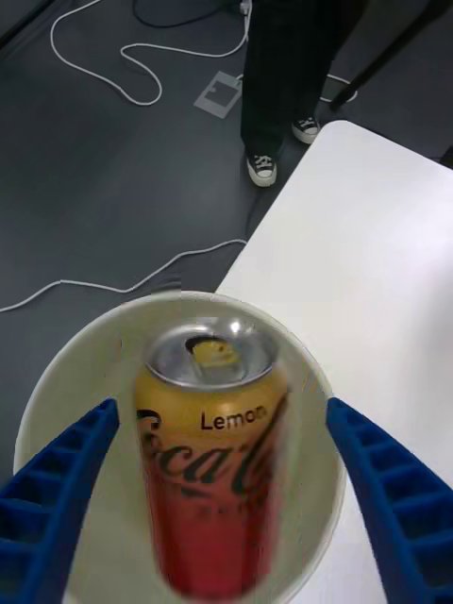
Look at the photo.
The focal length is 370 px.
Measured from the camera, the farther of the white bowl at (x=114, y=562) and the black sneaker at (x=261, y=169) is the black sneaker.
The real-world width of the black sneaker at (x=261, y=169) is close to 11 cm.
